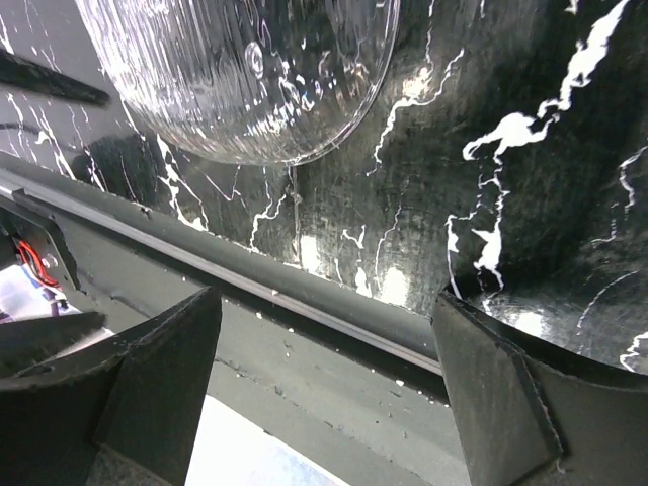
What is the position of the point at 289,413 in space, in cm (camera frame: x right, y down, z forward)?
(-2.5, 10.8, 25.8)

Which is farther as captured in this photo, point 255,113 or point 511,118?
point 255,113

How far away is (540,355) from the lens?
0.276 ft

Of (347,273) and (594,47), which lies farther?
(347,273)

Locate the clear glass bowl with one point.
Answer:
[243, 71]

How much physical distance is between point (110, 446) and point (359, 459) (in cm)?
19.4

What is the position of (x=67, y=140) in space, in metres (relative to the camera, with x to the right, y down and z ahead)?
(-0.166, -0.068, 0.250)

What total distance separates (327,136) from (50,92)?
0.087 meters

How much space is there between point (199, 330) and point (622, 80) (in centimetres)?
13.1

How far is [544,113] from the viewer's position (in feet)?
0.337

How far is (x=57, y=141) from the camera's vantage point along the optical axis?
10.16 inches

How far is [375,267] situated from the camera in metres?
0.161

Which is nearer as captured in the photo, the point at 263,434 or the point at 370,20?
the point at 370,20

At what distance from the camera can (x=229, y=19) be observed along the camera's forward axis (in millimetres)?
141

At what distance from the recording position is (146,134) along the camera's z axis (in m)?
0.201

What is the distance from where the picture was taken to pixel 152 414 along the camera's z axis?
9.2 cm

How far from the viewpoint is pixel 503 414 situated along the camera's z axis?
0.088m

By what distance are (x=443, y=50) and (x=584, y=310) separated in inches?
3.52
